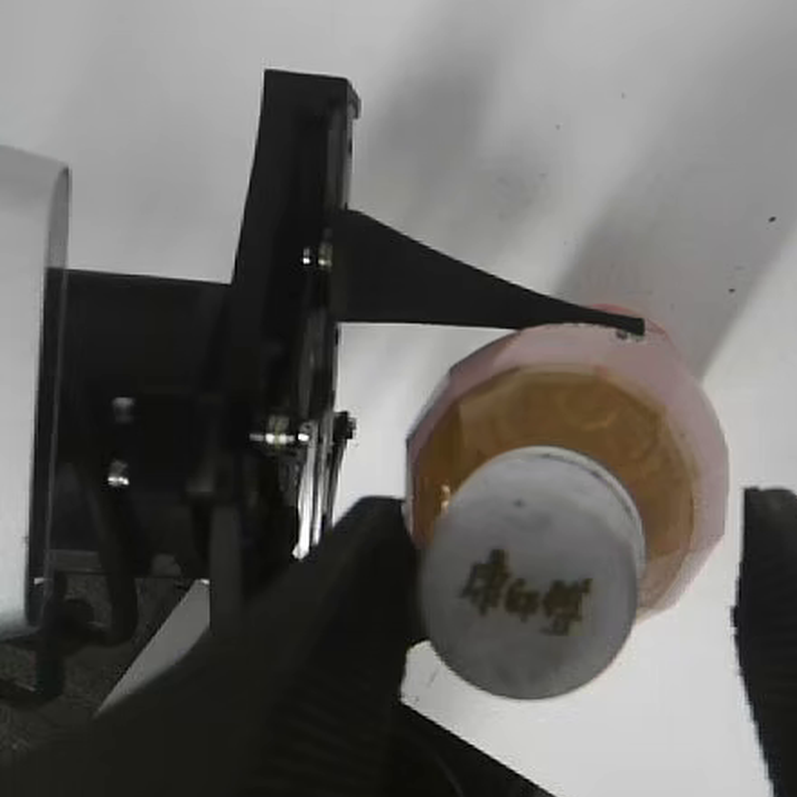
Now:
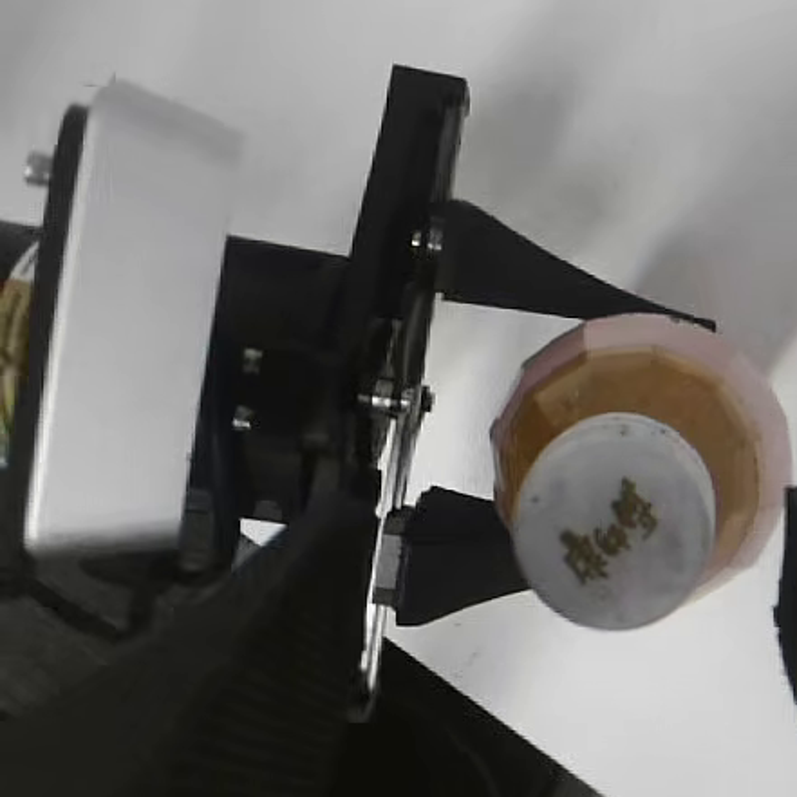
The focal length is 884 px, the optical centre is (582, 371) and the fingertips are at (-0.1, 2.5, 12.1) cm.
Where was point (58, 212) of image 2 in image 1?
out of view
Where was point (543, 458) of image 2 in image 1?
[453, 502]
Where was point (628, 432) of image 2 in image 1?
[546, 477]
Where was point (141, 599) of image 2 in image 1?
[45, 664]
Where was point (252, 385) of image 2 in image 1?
[127, 436]
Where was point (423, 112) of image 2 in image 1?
[303, 118]
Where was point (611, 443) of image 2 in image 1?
[523, 492]
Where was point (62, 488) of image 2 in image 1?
out of view
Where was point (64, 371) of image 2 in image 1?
out of view
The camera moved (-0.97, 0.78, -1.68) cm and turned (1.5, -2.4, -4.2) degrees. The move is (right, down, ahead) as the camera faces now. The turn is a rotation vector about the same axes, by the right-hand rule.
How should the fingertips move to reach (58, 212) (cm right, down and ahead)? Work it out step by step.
In image 1: out of view, so can't triangulate
Depth by eye ≈ 13.7 cm
Right of the camera = (x - centre x) × depth / focal length = (58 - 582) × 13.7 / 884 = -8.1 cm
Down from the camera = (y - centre y) × depth / focal length = (212 - 371) × 13.7 / 884 = -2.5 cm
Offset = (right, down, depth) - fingertips = (-8.1, -2.5, 13.7) - (-0.1, 2.5, 12.1) = (-8.0, -5.0, 1.6) cm
Is that point where the fingertips would close? no
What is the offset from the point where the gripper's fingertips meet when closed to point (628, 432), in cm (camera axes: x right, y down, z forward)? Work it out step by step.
In image 1: (546, 477)
Lens distortion: small
Corrected for the turn = (546, 477) rotated by (-1.5, 2.4, 4.2) degrees = (574, 499)
Shift in y = 499 - 432 = 67 px
Pixels from centre = 499 - 371 = 128 px
Depth = (focal length × move down - pixels from centre × move ahead) / shift = (884 × 0.78 - 128 × (-1.68)) / 67 = (689.52 - (-215.04)) / 67 = 904.56 / 67 = 13.5 cm
Right of the camera = (x - centre x) × depth / focal length = (628 - 582) × 13.5 / 884 = 0.7 cm
Down from the camera = (y - centre y) × depth / focal length = (432 - 371) × 13.5 / 884 = 0.9 cm
Offset = (right, down, depth) - fingertips = (0.7, 0.9, 13.5) - (-0.1, 2.5, 12.1) = (0.8, -1.6, 1.4) cm
Is that point where the fingertips would close? no
